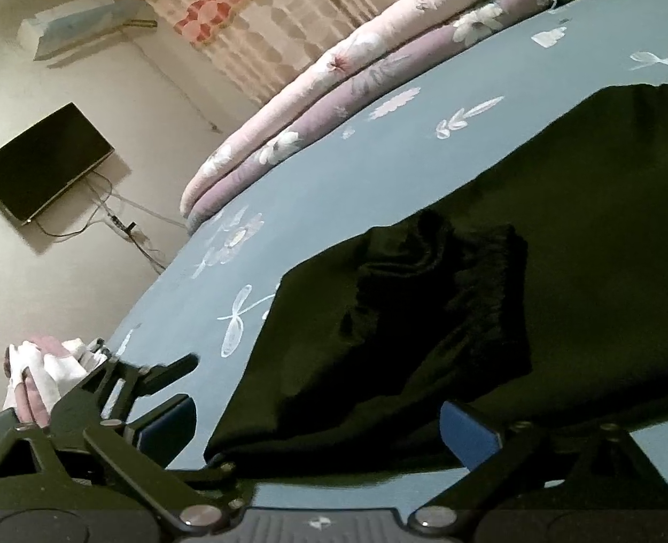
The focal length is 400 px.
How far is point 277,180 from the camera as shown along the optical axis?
109.0 centimetres

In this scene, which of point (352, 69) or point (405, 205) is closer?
point (405, 205)

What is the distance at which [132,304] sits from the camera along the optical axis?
187.4 centimetres

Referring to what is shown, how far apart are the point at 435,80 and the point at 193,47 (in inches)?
103.53

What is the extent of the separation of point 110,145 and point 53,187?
470 millimetres

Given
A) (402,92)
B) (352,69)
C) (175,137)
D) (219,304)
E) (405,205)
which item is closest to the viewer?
(405,205)

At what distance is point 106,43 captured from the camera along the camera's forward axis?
87.36 inches

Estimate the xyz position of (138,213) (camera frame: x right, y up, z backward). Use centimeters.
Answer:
(-112.3, 35.4, -208.8)

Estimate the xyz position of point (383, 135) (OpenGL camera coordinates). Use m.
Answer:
(0.092, 0.251, -0.698)

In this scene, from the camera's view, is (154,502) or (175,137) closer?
(154,502)

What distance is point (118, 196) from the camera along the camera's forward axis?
2.02 meters

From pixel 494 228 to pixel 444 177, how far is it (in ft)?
0.60

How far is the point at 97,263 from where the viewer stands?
5.939 ft

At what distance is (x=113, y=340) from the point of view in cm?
116.1

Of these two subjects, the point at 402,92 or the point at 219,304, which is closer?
the point at 219,304

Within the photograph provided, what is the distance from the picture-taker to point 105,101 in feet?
6.91

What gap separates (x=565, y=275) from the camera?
0.617ft

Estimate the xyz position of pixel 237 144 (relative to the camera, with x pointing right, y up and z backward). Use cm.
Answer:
(-36.4, 48.8, -143.3)

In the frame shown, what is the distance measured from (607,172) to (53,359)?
3.624 feet

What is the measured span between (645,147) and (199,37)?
10.361 ft

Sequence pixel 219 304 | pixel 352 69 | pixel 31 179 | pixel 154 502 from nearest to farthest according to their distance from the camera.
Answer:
pixel 154 502, pixel 219 304, pixel 352 69, pixel 31 179

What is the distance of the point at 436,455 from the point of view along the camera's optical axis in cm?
17.4

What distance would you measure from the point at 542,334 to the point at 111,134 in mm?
2575
